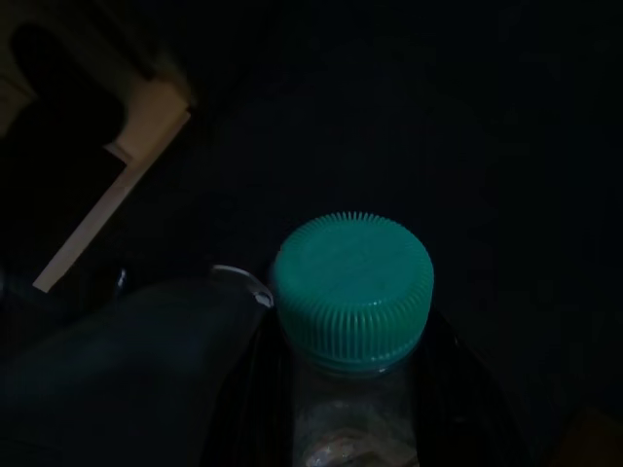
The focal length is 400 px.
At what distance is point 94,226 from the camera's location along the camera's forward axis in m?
0.573

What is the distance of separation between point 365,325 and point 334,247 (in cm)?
1.7

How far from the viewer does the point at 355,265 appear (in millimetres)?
71

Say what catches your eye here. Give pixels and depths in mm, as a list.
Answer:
- ribbed green cap [350, 289]: 68 mm

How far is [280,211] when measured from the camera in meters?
0.567

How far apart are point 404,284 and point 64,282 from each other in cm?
63.1

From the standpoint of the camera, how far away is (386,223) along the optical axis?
0.264ft

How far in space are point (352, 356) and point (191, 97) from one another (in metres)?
0.569

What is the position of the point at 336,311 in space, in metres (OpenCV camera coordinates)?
(0.004, 0.013, 0.065)

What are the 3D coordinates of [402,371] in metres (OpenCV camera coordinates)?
(0.018, 0.028, 0.078)

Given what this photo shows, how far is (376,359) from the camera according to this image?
68mm

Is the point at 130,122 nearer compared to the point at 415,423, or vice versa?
the point at 415,423

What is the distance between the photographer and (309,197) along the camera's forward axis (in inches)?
22.35

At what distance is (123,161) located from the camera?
1.879 feet

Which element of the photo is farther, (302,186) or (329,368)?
(302,186)

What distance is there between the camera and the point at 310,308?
0.220ft
